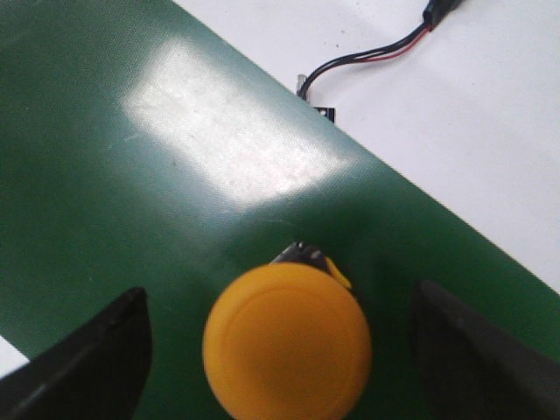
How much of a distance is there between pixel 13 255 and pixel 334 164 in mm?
138

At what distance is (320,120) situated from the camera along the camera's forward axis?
17.3cm

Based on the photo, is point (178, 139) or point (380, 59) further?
point (380, 59)

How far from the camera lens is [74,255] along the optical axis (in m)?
0.178

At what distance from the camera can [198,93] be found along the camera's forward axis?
17.7cm

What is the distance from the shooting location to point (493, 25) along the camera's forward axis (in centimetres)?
24.6

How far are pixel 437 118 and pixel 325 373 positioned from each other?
18.3 centimetres

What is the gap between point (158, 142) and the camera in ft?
0.582

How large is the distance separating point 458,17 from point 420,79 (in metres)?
0.043

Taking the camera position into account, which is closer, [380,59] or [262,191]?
[262,191]

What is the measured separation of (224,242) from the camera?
0.565 ft

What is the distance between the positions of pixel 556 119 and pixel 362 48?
0.114m

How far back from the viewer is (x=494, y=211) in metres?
0.238

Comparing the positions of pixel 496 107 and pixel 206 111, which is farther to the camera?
pixel 496 107

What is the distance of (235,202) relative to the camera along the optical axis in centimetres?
17.3

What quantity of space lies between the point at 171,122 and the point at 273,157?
0.045 metres

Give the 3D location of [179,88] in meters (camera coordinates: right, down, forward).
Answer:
(-0.040, -0.046, 0.178)

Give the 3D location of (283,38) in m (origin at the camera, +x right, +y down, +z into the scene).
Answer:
(0.004, -0.091, 0.244)

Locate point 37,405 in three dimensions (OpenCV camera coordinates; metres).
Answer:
(-0.037, 0.031, 0.066)

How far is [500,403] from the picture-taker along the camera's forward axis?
0.075 metres

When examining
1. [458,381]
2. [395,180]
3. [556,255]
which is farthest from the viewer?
[556,255]

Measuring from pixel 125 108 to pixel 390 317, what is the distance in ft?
0.446

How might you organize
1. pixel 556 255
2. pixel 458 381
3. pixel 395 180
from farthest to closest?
1. pixel 556 255
2. pixel 395 180
3. pixel 458 381
